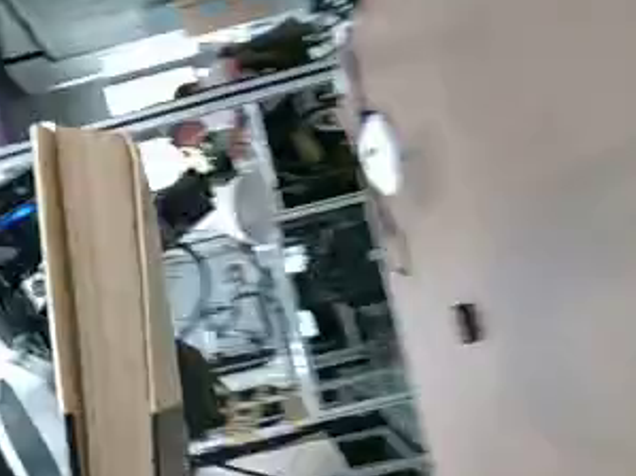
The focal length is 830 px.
**Question:** Measure the straight-line distance from the point at (52, 132) to the book at (111, 438). Answer in cm.
**Answer:** around 5.1 cm

**Question:** From the camera's point of view, which is nearer: the point at (394, 287) or the point at (52, 132)?
**Answer:** the point at (52, 132)

**Question:** How far from the camera would you say the book at (111, 438) is? Answer in cm.
**Answer:** around 12.7 cm

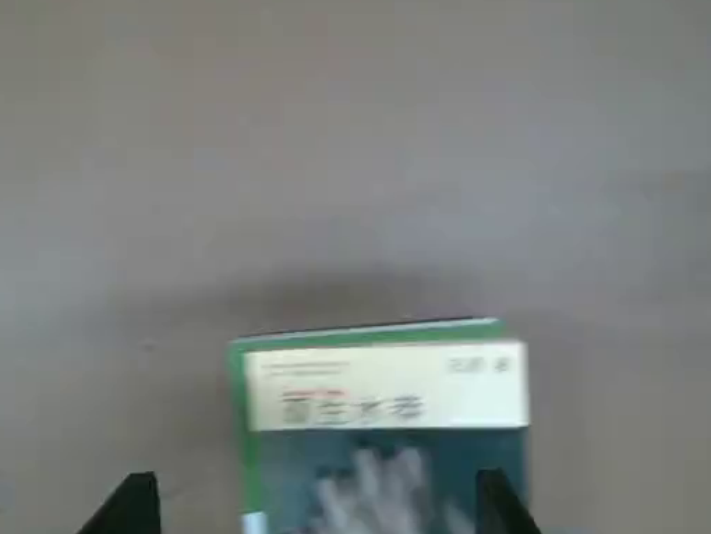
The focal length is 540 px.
**Question:** Measure the straight-line distance from the book at (385, 463) to the point at (27, 491). Answer in cm.
**Answer:** around 28.2 cm

**Question:** From the camera's point of view, which is nearer: the book at (385, 463) or the point at (81, 374)?
**Answer:** the book at (385, 463)

**Question:** How far from the camera would you say the point at (538, 154) is? Answer in cm.
**Answer:** around 37.3 cm

